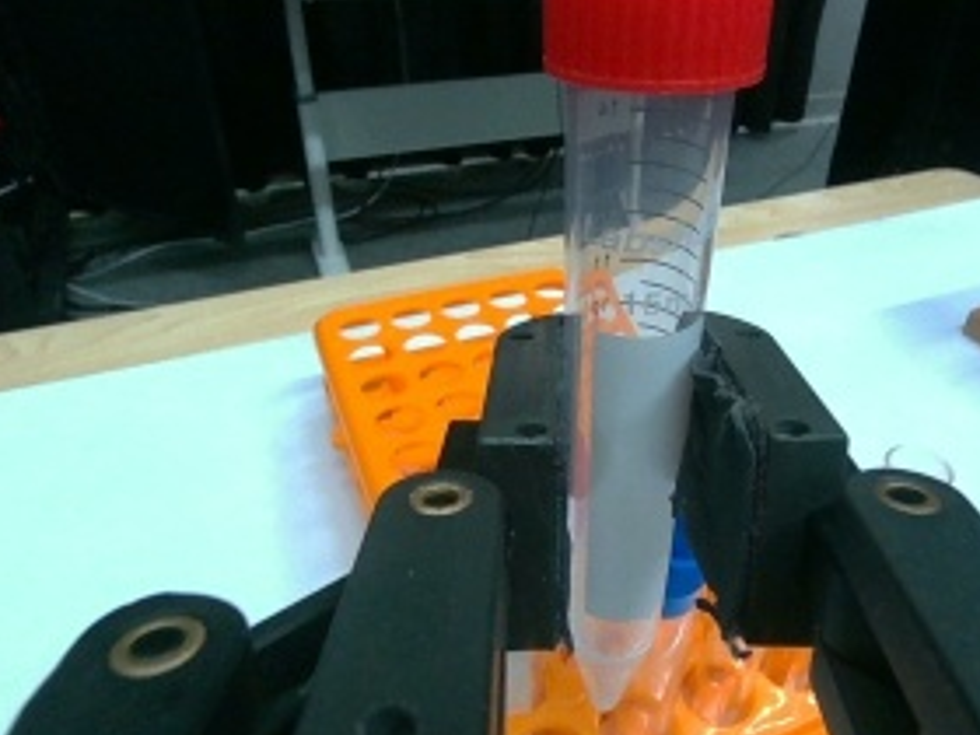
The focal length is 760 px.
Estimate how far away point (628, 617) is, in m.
0.10
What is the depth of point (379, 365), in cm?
30.1
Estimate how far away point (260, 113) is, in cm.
197.9
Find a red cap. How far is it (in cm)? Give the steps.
Pixel: (656, 1)
Edges: (544, 11), (768, 21)
Size in the image = √((768 − 544)² + (21 − 11)²) = 224 px
Physical size ≈ 2.0 cm
Distance from the camera = focal length × physical size / size in the image = 760 × 2.0 / 224 = 6.8 cm
